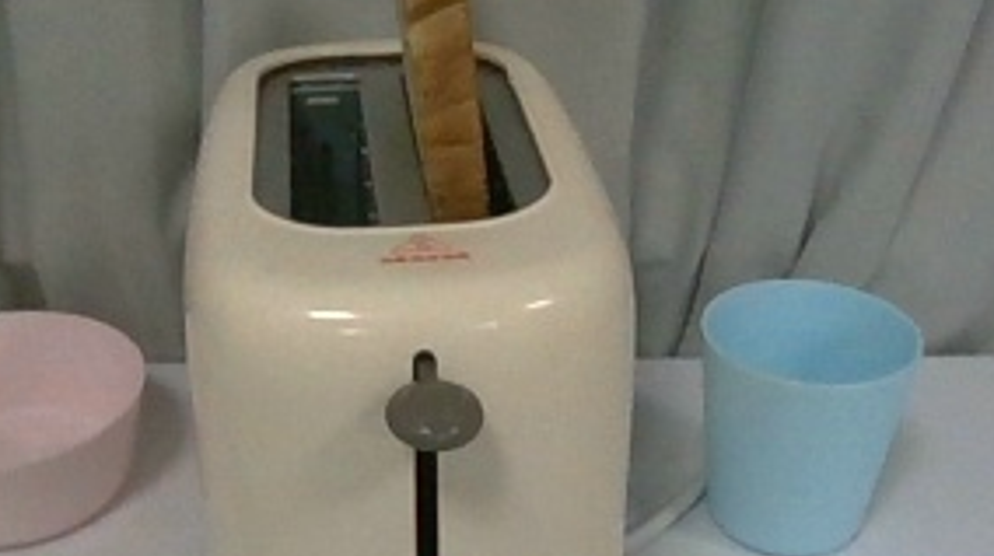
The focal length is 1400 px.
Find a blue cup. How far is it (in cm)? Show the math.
Position in the image: (817, 470)
Edges: (812, 281), (812, 554)
Size in pixels = 554 − 281 = 273 px
Physical size ≈ 9.8 cm
Depth = focal length × physical size ÷ size in pixels = 1400 × 9.8 ÷ 273 = 50.3 cm
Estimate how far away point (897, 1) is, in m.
0.50
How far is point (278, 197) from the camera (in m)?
0.40
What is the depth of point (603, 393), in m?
0.37
